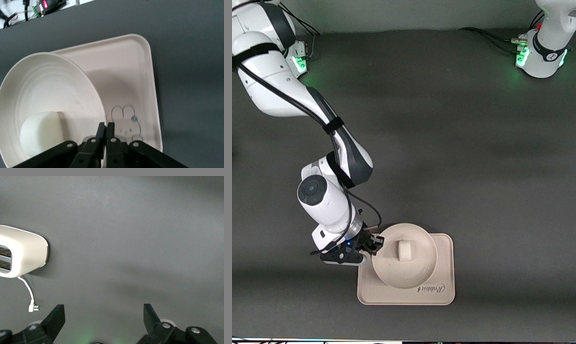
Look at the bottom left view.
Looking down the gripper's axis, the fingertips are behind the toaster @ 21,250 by 24.8cm.
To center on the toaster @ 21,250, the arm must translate left.
